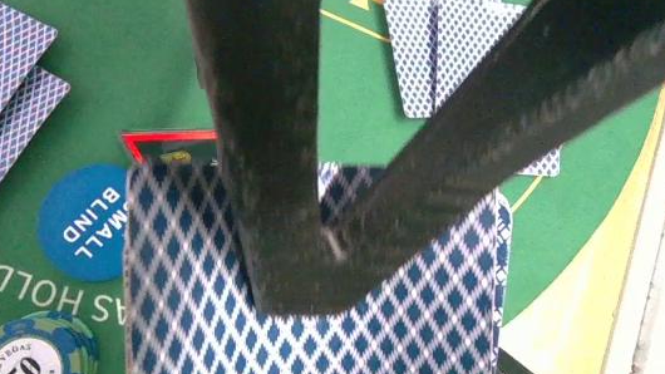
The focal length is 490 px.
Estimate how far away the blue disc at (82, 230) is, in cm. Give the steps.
Actual size ≈ 4.6 cm
Opposite edges: (82, 168), (82, 280)
Size in the image = 280 - 168 = 112 px
Depth = focal length * actual size / size in the image = 490 * 4.6 / 112 = 20.1 cm
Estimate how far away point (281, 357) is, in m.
0.07
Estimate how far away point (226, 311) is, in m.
0.07
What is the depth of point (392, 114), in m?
0.23
